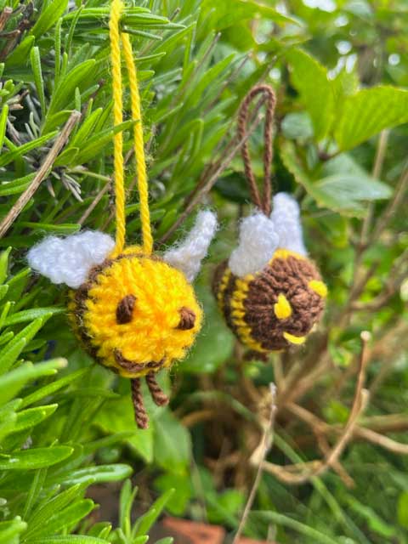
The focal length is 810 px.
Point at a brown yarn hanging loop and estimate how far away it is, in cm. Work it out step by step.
Location: (269, 147)
Edge pixels: (257, 86), (265, 213)
Apparent span = √((265 − 257)² + (213 − 86)²) = 127 px
Actual span ≈ 5.0 cm
Depth = focal length × actual span ÷ apparent span = 810 × 5.0 ÷ 127 = 31.9 cm
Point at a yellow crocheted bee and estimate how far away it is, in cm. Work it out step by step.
Location: (130, 301)
Edge pixels: (69, 236), (183, 357)
Apparent span = √((183 − 69)² + (357 − 236)²) = 166 px
Actual span ≈ 5.4 cm
Depth = focal length × actual span ÷ apparent span = 810 × 5.4 ÷ 166 = 26.3 cm
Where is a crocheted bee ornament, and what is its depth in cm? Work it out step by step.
Location: (269, 263)
Edge pixels: (259, 87), (274, 350)
Apparent span = √((274 − 259)² + (350 − 87)²) = 263 px
Actual span ≈ 9.9 cm
Depth = focal length × actual span ÷ apparent span = 810 × 9.9 ÷ 263 = 30.5 cm
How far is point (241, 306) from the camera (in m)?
0.30
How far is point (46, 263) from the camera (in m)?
0.26
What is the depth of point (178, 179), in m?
0.32
